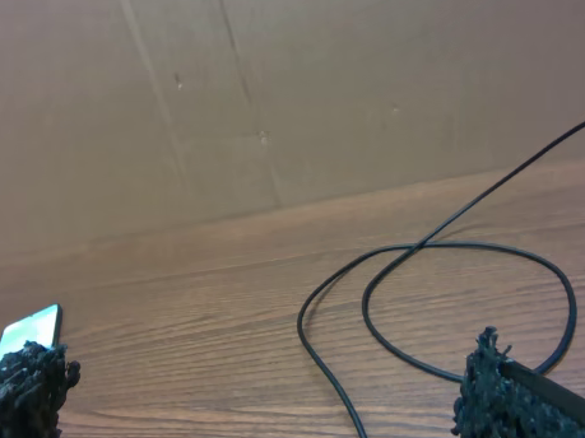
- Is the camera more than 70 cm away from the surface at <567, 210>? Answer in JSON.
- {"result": false}
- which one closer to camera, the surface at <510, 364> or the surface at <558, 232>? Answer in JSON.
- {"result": "surface at <510, 364>"}
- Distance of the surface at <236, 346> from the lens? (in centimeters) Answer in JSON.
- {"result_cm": 39.5}
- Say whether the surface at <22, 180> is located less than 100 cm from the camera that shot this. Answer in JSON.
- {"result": true}
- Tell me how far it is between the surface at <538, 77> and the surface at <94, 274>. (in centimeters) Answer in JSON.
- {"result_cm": 67.5}
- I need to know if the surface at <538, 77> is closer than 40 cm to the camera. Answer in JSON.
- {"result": false}
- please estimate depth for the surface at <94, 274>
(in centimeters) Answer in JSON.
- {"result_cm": 62.7}
